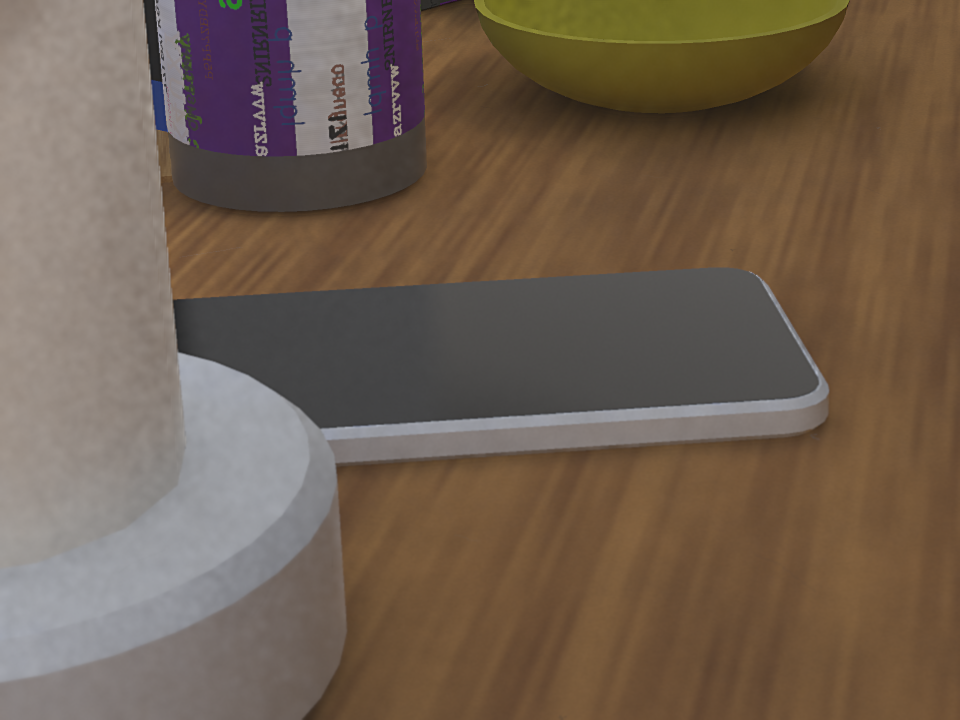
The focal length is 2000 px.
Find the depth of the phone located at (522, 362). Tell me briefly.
It's about 40.9 centimetres away.

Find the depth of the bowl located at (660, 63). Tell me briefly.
It's about 55.7 centimetres away.

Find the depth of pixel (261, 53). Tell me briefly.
It's about 50.1 centimetres away.

